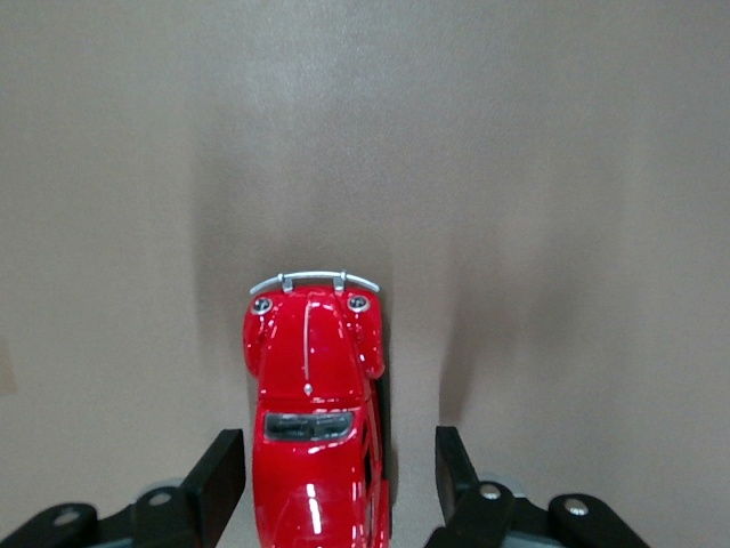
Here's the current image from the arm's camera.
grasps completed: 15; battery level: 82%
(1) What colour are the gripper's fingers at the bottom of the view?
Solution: The gripper's fingers are black.
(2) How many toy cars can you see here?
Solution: Just one
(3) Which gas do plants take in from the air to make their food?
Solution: Carbon dioxide
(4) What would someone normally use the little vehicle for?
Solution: It is normally used for play or for display as a collectible.
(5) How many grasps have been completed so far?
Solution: 15 grasps have been completed so far.
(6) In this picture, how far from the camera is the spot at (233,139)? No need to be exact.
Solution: About 6 inches from the camera.
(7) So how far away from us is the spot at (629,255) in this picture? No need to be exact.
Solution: Looks like 6 inches.
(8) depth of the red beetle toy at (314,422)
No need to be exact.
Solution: I'd say 5 inches.
